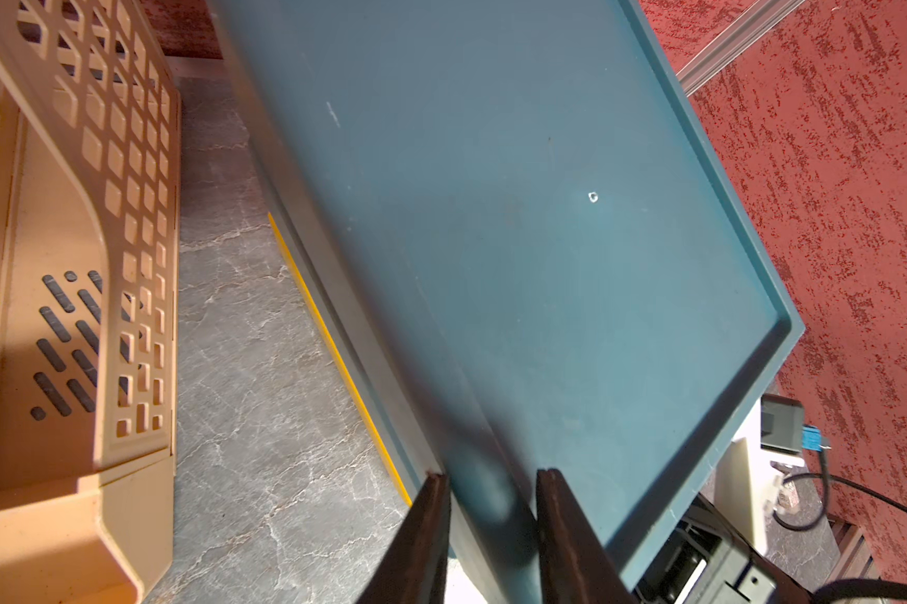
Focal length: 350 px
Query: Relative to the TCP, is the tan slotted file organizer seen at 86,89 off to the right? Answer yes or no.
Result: no
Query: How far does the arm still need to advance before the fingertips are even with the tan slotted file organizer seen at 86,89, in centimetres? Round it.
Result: 12
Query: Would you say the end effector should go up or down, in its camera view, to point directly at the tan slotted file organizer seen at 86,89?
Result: up
